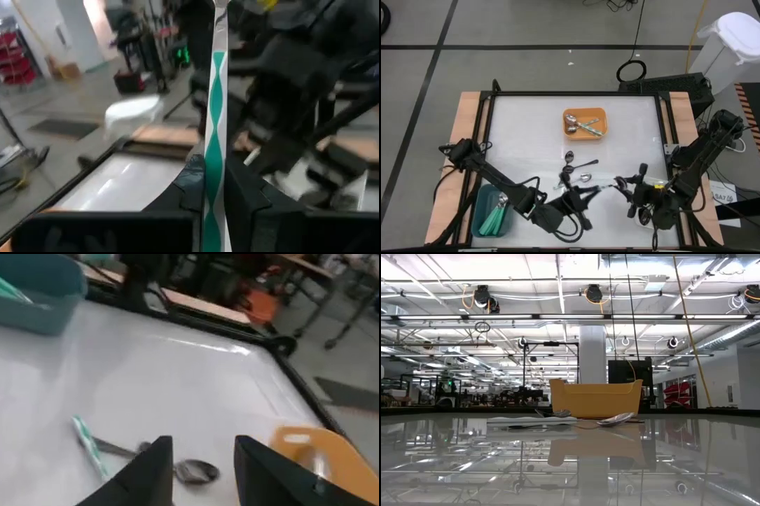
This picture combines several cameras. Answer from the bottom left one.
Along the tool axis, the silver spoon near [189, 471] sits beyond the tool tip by 9.6 in.
